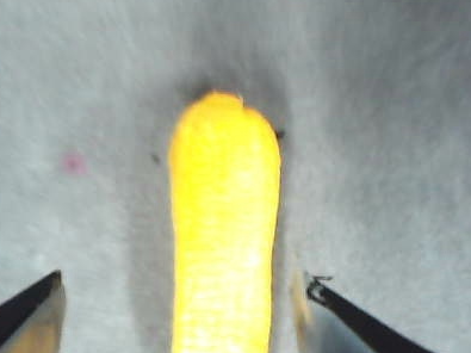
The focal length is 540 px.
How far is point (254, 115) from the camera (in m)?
0.192
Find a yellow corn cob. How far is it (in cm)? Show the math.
Location: (224, 148)
Opposite edges: (174, 271), (270, 271)
Apparent span = 270 - 174 = 96 px
Real span ~ 3.5 cm
Depth = focal length * real span / apparent span = 540 * 3.5 / 96 = 19.7 cm
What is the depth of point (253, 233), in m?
0.191
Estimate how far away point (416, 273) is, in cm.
21.4
